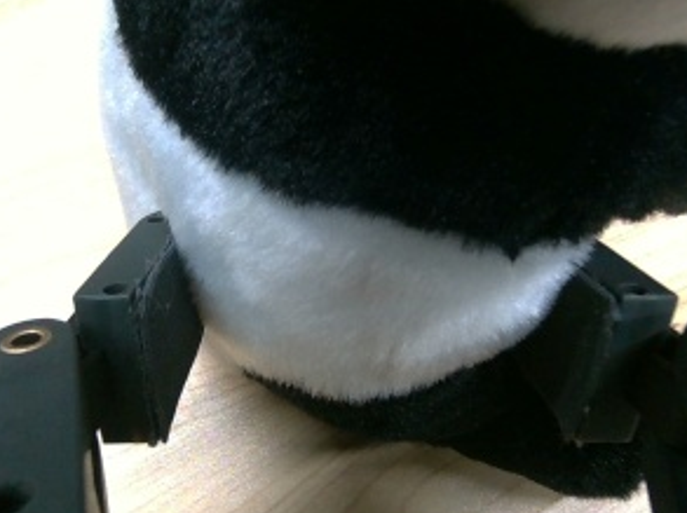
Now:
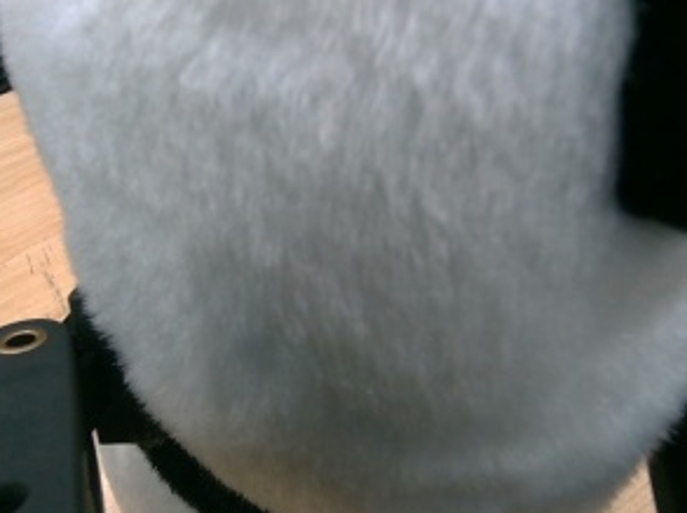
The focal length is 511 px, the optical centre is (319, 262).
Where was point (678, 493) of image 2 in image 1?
on the gripper
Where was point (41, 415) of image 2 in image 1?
on the gripper
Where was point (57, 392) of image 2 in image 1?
on the gripper
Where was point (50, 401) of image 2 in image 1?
on the gripper
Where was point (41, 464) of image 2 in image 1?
on the gripper
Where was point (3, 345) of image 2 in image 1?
on the gripper
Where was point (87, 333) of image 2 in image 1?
on the gripper
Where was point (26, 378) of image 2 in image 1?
on the gripper
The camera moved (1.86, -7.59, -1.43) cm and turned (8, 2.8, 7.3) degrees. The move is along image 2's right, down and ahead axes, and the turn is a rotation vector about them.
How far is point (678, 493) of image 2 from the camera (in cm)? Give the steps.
In image 1: it moves with the camera, so can't triangulate
Depth ~ 6.8 cm
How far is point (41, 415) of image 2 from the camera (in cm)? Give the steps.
In image 1: it moves with the camera, so can't triangulate
Depth ~ 6.2 cm
